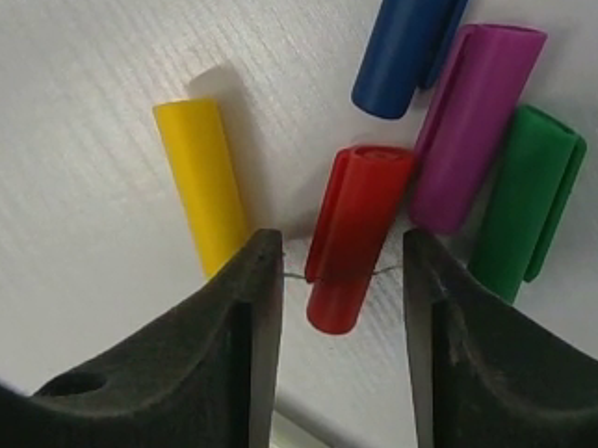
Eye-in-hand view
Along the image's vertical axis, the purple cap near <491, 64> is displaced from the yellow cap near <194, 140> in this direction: up.
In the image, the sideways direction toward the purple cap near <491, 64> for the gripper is right.
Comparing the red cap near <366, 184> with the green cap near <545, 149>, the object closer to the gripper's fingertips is the red cap.
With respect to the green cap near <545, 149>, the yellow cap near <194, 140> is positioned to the left in the frame.
